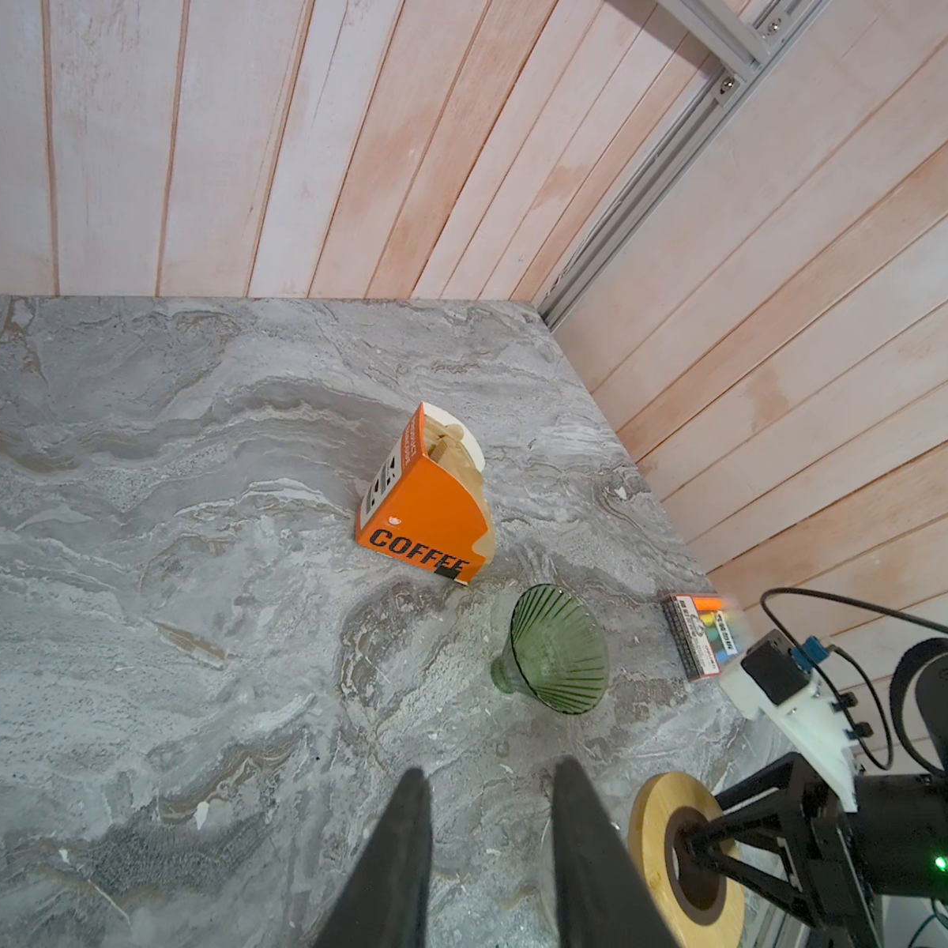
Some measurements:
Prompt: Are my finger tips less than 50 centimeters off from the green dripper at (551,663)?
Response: yes

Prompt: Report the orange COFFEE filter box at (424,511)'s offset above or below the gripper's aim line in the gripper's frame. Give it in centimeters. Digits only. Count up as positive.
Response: -11.6

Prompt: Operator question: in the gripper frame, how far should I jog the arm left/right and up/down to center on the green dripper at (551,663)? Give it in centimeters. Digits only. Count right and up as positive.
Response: 5.3, -22.9

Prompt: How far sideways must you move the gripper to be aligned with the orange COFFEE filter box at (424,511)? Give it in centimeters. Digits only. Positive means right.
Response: -4.8

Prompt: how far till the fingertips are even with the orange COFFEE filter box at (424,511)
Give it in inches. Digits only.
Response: 12.0

